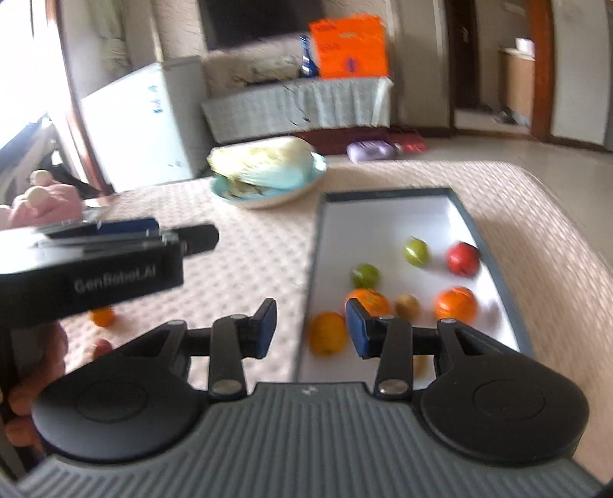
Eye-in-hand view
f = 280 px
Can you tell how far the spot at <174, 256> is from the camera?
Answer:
0.4 feet
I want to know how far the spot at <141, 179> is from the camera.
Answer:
6.0 feet
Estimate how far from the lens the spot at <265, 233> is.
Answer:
1.3 feet
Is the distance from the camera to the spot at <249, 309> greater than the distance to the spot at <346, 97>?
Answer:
nope
